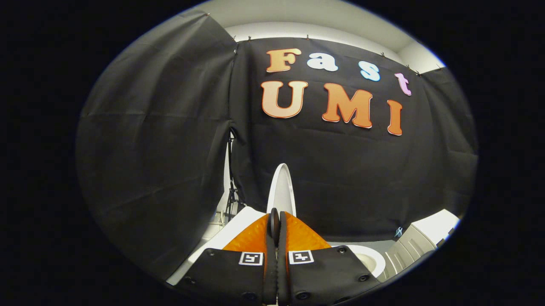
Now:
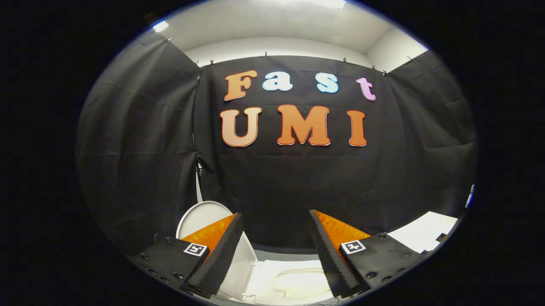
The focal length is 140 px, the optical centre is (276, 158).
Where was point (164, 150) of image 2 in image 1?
[197, 115]
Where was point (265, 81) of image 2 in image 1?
[310, 59]
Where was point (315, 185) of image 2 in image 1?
[352, 167]
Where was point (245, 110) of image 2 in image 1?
[290, 83]
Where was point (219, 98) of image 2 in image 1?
[260, 70]
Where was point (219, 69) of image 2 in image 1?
[259, 45]
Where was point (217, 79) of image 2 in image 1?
[257, 53]
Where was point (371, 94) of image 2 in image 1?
[407, 90]
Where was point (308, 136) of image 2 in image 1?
[352, 116]
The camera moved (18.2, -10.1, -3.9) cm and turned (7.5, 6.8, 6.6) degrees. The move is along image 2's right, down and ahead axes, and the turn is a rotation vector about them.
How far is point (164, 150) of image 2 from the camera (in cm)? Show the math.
Match in image 1: (197, 115)
Lens distortion: too large to triangulate
Estimated depth ≈ 79.7 cm
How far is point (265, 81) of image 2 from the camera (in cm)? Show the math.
Match in image 1: (310, 59)
Lens distortion: too large to triangulate
Estimated depth ≈ 114.1 cm
